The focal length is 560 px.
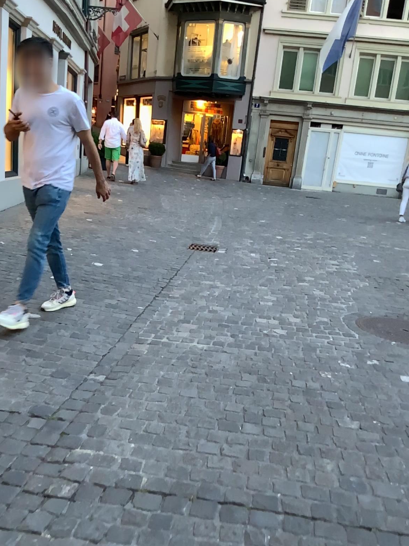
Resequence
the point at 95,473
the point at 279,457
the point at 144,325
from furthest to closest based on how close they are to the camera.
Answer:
1. the point at 144,325
2. the point at 279,457
3. the point at 95,473

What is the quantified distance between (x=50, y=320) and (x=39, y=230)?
0.63 metres

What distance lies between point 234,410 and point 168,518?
0.92 metres

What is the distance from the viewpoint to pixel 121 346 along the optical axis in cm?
343

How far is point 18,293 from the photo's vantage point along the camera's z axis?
3.55 metres

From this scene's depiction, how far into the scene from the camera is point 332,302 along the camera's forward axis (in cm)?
483

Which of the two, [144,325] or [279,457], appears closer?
[279,457]

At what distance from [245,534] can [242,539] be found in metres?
0.03

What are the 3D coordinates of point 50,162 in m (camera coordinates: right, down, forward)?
(-0.95, -0.68, 3.45)

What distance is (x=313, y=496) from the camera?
2.06m

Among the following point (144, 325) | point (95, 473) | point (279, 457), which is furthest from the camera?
point (144, 325)

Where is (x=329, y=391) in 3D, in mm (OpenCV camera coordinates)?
(678, 642, 3029)

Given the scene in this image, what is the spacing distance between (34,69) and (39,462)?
228 centimetres

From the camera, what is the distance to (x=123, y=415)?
8.43 feet

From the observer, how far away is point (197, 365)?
3.25 meters

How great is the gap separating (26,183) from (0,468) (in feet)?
6.43

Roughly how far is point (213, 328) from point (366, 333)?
114cm

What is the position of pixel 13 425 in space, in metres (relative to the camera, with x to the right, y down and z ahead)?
(-0.82, 0.66, 2.36)

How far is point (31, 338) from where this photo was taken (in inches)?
132

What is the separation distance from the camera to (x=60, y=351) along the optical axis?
3.22 m

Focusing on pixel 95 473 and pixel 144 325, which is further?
pixel 144 325

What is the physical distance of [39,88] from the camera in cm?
338
